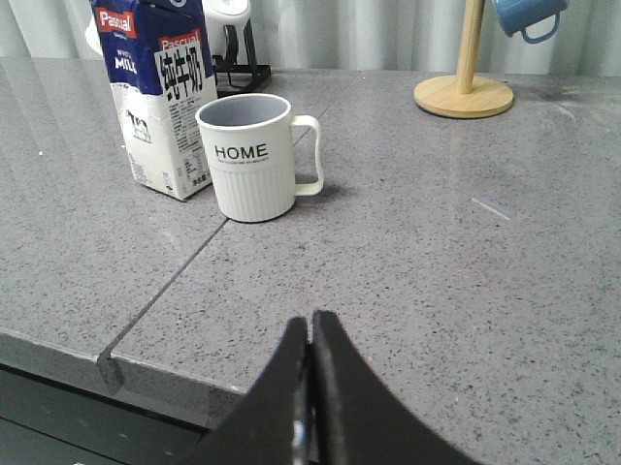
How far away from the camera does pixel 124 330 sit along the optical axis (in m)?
0.332

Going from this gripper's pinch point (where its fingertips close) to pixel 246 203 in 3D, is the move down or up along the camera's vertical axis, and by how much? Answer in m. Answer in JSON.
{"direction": "up", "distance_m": 0.048}

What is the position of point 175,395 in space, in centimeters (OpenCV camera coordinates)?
(-9.1, 11.3, 31.0)

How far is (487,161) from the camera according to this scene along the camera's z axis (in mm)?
494

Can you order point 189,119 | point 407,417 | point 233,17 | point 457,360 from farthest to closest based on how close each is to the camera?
1. point 233,17
2. point 189,119
3. point 457,360
4. point 407,417

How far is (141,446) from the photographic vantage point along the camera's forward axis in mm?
356

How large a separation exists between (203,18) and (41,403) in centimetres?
34.7

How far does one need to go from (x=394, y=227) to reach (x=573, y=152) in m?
0.229

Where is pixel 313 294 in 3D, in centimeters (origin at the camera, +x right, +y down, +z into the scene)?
(-0.1, 5.3, 34.9)

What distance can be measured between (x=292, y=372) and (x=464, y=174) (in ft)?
1.393

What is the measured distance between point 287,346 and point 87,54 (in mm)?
1089

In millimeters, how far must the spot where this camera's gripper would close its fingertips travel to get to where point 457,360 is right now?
199

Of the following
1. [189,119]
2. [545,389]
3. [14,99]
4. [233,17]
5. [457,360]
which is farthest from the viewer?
[14,99]

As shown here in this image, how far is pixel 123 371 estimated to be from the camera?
0.320 metres

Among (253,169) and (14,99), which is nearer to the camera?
(253,169)

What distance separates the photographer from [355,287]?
35.1 centimetres

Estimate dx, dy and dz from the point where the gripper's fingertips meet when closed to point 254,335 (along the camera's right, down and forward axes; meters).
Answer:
(-0.041, 0.044, 0.202)

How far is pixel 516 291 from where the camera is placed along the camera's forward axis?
33.4 centimetres

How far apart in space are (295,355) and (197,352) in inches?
9.38

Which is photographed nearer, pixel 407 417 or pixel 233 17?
pixel 407 417

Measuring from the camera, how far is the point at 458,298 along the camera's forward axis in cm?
33.2

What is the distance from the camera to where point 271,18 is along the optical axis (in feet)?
2.629

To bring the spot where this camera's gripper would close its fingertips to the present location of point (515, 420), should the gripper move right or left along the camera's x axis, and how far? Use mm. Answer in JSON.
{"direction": "right", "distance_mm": 106}

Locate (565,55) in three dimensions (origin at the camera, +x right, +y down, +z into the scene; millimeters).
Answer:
(362, -241, 693)

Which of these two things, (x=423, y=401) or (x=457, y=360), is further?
(x=457, y=360)

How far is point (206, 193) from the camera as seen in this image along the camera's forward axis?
489mm

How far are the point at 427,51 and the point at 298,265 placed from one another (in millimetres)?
529
